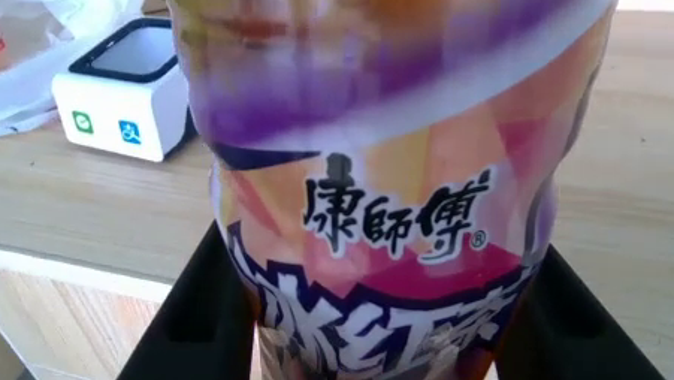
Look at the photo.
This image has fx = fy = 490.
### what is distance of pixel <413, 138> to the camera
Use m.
I'd say 0.062 metres.

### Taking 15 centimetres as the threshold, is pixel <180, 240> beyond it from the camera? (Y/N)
Y

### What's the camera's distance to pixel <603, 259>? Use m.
Depth: 0.290 metres.

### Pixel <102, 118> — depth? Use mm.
Around 356 millimetres.

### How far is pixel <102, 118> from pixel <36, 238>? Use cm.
approx 9.5 centimetres

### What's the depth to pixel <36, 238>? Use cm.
Its depth is about 32.0 centimetres.

